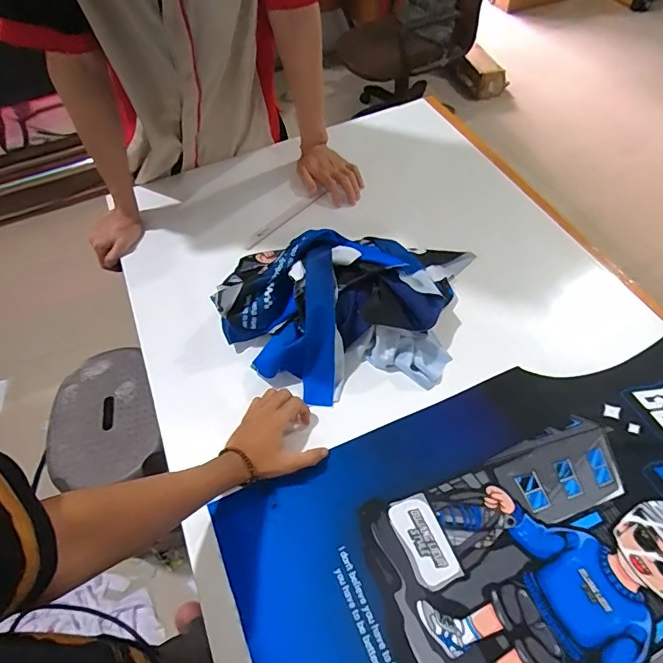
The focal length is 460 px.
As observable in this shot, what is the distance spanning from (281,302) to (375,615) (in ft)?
1.408

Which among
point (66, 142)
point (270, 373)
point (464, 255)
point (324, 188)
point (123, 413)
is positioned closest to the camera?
point (270, 373)

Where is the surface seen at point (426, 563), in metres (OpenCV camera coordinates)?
(0.115, 0.280, 0.557)

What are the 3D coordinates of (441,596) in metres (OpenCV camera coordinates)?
(0.127, 0.307, 0.536)

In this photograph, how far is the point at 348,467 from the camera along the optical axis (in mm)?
627

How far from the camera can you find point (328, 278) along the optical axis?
0.680 meters

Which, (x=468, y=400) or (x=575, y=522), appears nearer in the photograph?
(x=575, y=522)

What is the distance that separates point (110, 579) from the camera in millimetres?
1275

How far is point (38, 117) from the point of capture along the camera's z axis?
1936 mm

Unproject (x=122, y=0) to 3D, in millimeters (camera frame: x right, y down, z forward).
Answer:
(-283, -448, 626)

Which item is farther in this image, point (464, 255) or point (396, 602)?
point (464, 255)

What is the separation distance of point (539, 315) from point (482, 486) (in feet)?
1.258

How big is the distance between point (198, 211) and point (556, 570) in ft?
2.802

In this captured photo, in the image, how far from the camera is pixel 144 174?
0.927m

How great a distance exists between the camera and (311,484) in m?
0.617

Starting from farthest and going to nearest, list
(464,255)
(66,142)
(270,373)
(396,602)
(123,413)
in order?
(66,142)
(123,413)
(464,255)
(270,373)
(396,602)

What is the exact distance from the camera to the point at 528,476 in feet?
1.976

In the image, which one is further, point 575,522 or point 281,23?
point 281,23

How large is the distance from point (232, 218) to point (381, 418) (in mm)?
507

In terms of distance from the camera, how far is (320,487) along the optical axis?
61.4 cm

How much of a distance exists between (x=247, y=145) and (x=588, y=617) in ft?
3.210

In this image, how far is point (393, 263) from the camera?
707mm

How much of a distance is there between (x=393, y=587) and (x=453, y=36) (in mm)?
2022
